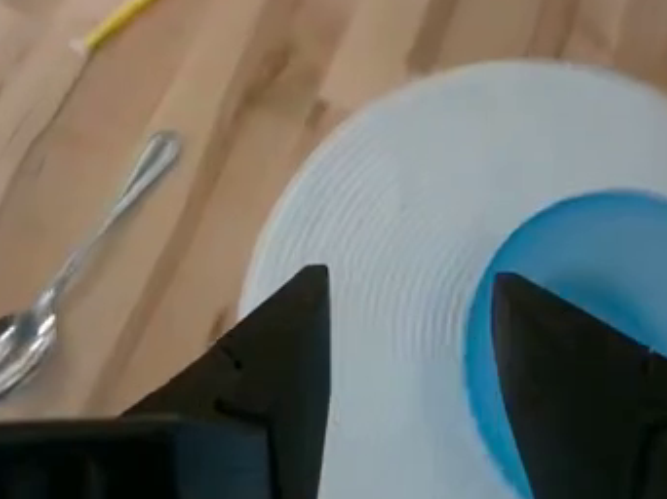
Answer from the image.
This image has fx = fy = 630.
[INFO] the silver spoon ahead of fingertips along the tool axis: 0.178 m
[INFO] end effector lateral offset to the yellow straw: left 0.185 m
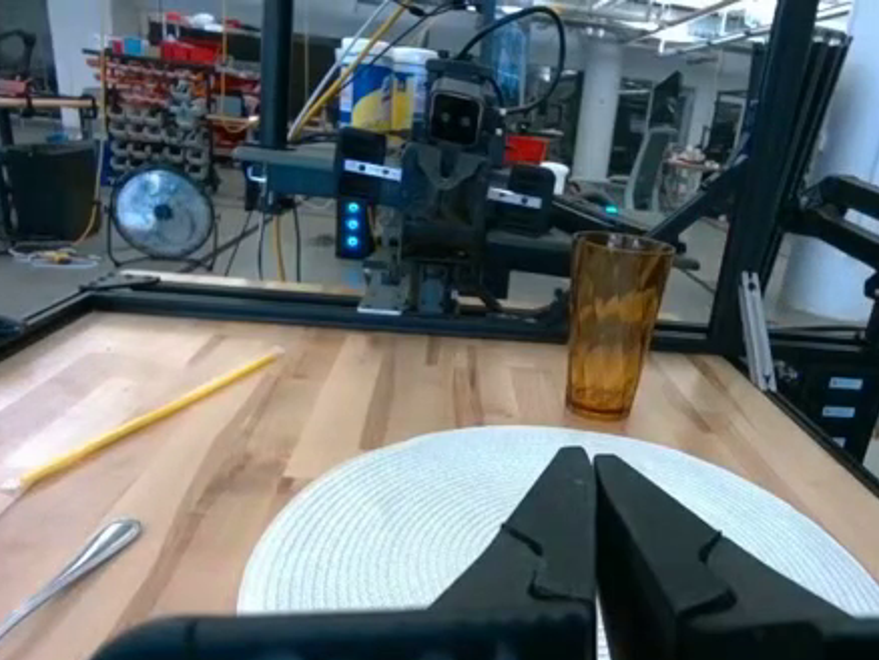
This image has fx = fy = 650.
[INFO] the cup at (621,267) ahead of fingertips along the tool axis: 0.398 m
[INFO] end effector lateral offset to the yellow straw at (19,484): left 0.293 m
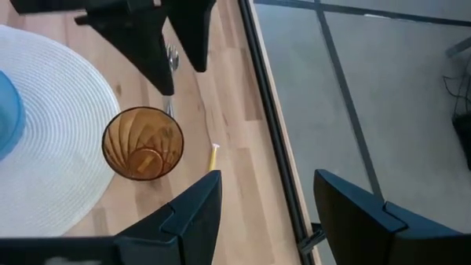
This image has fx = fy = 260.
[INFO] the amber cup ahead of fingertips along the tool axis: 0.297 m
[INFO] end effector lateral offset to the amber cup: left 0.188 m
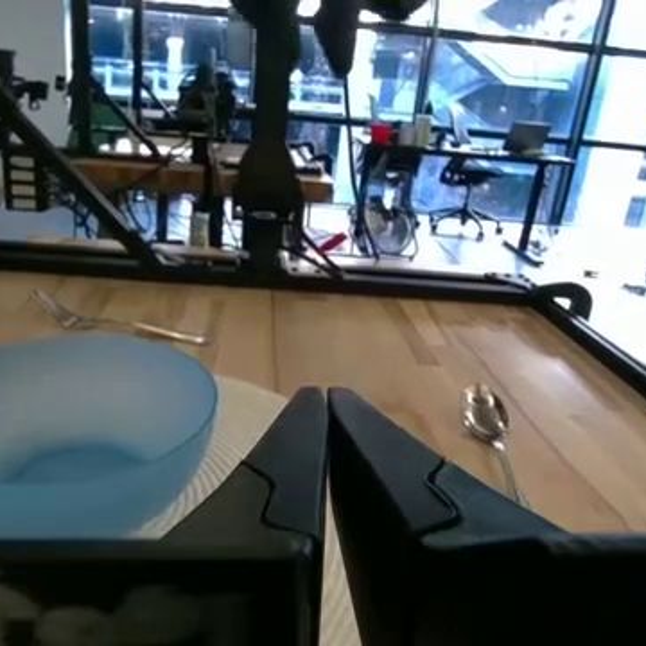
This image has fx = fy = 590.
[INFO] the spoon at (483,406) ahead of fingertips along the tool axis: 0.320 m
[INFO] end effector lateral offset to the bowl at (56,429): left 0.163 m
